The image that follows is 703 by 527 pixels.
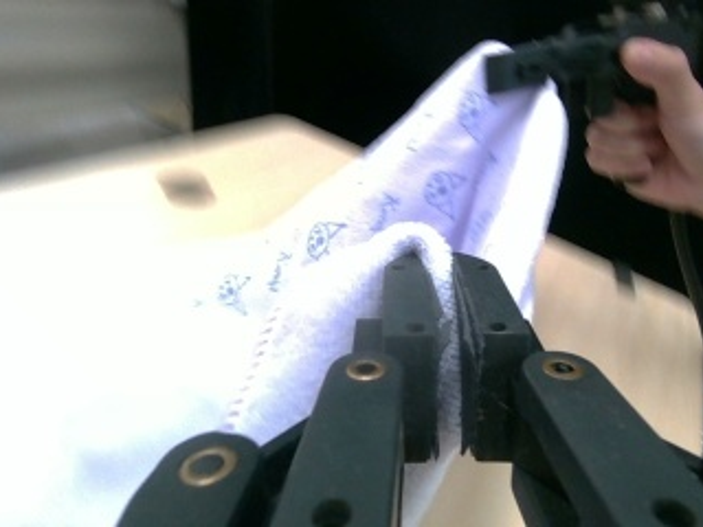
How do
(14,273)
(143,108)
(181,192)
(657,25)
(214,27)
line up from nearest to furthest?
(657,25) < (14,273) < (181,192) < (214,27) < (143,108)

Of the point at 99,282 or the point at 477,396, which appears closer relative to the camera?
the point at 477,396

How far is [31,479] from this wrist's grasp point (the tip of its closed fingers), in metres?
0.251

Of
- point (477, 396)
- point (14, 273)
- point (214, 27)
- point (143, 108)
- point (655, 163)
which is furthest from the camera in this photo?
point (143, 108)

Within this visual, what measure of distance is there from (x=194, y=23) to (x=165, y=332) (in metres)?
1.478

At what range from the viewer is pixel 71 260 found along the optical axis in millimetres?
393

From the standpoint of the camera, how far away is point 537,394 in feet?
0.203

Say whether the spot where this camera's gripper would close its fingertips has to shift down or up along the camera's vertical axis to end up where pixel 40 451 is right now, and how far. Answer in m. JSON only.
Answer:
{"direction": "down", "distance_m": 0.092}

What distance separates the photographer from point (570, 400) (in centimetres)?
6.0

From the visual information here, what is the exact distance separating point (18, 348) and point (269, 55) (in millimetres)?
1294

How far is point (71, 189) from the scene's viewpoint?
18.49 inches

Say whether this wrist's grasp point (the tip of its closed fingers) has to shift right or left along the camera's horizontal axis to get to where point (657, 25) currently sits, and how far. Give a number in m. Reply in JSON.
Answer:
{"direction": "right", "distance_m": 0.148}

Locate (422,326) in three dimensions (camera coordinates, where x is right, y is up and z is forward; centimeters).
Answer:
(1.2, -1.1, 8.0)

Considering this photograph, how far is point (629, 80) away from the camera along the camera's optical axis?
0.865 ft

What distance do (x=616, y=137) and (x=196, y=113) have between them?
164.5 cm

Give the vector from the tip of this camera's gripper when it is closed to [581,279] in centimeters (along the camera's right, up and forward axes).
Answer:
(24.4, -1.1, 41.4)

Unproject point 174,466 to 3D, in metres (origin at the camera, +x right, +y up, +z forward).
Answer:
(-0.020, -0.023, 0.056)

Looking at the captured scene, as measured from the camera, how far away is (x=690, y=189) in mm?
294

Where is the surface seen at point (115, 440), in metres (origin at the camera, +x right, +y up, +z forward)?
(-0.131, -0.099, 0.277)

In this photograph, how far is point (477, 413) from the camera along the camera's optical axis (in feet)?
0.257

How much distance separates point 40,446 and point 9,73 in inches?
63.80

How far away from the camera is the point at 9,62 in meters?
1.475

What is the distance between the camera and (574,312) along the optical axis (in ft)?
1.542

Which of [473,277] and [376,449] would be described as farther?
[473,277]

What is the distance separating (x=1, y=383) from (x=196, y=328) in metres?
0.114

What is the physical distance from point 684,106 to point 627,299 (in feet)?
1.016
